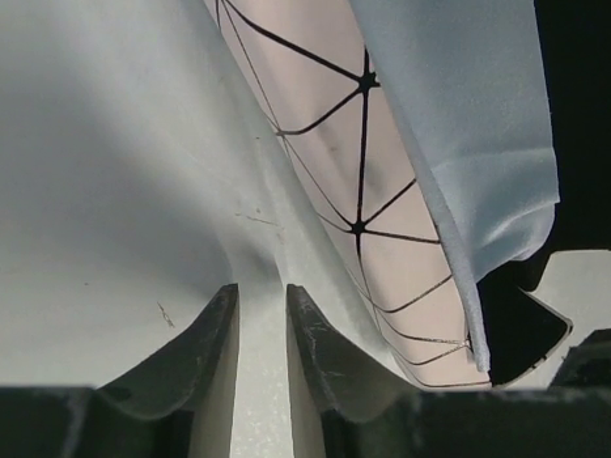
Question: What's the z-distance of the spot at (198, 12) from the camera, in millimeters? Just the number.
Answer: 114

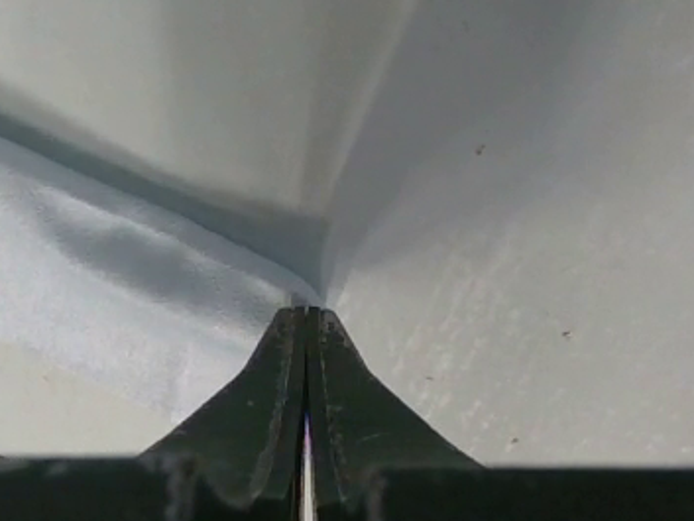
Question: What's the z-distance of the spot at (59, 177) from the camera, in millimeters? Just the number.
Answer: 163

